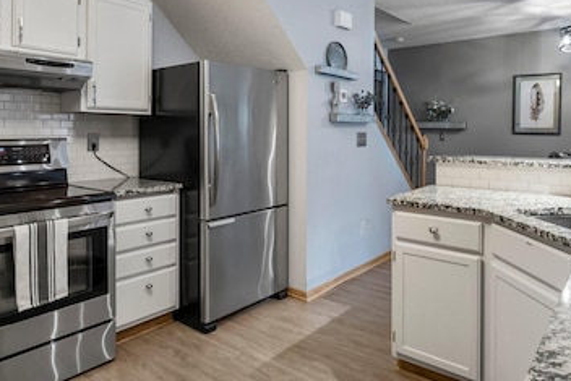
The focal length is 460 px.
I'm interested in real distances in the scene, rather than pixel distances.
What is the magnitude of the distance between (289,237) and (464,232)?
1.69m

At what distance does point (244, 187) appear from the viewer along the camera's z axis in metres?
3.19

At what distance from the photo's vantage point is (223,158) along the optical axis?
9.91 feet

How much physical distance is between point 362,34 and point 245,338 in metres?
2.71

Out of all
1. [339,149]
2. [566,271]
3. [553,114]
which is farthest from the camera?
[553,114]

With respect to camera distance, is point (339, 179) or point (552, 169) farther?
point (339, 179)

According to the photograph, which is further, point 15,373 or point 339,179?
point 339,179

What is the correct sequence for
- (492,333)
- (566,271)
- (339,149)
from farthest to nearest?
(339,149) > (492,333) > (566,271)

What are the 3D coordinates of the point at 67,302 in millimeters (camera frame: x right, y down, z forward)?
(-1124, 566, 2506)

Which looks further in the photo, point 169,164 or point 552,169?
point 169,164

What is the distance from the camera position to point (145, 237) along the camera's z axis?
294cm

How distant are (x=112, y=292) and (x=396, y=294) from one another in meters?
1.58

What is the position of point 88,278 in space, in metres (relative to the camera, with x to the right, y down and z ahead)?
(-1.06, 0.46, 2.60)

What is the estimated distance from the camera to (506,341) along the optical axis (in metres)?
1.97

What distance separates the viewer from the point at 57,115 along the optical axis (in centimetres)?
304

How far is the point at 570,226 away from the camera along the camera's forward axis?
2.10 metres

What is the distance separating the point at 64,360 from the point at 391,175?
10.6 ft

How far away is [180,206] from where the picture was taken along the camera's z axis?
10.3ft

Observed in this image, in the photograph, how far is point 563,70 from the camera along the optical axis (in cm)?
527

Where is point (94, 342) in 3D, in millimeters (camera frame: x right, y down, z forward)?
(-1022, 809, 2629)

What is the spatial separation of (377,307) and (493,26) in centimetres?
382

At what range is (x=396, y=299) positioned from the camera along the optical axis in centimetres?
247

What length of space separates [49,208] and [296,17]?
2.04 m
